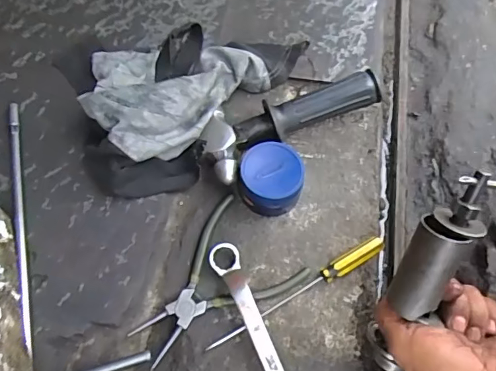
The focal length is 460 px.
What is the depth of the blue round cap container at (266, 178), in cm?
45.6
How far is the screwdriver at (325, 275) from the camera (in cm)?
42.3
